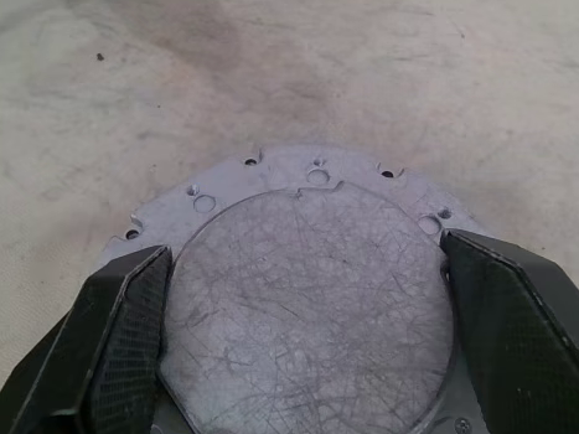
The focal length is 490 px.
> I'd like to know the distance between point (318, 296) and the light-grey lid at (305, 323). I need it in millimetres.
6 millimetres
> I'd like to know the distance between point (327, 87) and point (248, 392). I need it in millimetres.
116 millimetres
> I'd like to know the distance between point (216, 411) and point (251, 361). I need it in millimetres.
10 millimetres
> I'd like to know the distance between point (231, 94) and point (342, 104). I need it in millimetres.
38 millimetres
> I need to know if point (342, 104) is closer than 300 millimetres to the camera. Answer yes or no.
yes
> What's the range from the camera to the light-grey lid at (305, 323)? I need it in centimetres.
9.2 centimetres
